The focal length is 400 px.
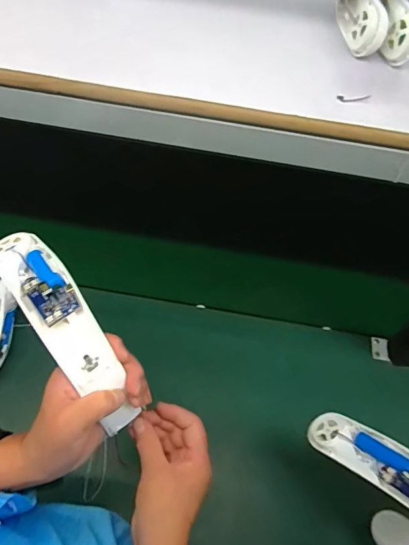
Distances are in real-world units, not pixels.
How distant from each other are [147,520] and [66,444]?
4.29 inches

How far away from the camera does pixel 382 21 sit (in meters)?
0.39

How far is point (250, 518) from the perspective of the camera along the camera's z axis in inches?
25.34

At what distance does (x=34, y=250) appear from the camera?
416mm

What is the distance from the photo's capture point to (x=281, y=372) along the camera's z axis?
70.3cm

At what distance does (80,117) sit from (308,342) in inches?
21.77

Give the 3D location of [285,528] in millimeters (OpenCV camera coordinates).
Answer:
(120, 374, 636)

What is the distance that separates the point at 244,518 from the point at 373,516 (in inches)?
7.34

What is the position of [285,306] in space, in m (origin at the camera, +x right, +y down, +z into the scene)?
(0.155, 0.062, 0.782)

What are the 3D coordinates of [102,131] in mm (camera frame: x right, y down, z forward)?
(-107, -149, 407)

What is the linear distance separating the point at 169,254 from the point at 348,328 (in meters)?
0.38

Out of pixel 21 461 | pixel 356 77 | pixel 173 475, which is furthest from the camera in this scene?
pixel 356 77

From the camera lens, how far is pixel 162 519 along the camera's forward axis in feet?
1.24

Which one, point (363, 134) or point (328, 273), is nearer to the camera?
point (363, 134)

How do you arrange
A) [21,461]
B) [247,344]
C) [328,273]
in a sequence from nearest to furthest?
[21,461]
[247,344]
[328,273]

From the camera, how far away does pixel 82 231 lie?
2.798ft

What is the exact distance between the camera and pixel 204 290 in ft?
2.59

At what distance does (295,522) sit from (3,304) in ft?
1.88

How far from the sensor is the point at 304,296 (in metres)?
0.80

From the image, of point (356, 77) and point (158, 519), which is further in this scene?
point (356, 77)

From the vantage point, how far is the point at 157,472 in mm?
394

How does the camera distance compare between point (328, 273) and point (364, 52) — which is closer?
point (364, 52)

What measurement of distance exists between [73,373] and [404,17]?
476 mm
